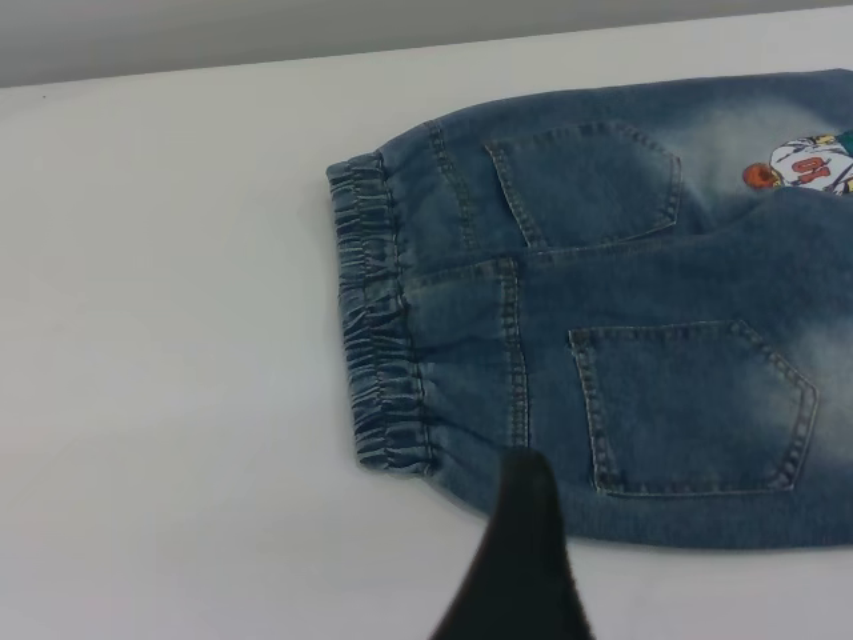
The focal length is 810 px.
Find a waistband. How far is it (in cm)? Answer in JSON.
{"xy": [387, 390], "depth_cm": 48.7}
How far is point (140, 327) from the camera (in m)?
0.535
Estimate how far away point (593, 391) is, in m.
0.494
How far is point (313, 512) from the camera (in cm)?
46.1
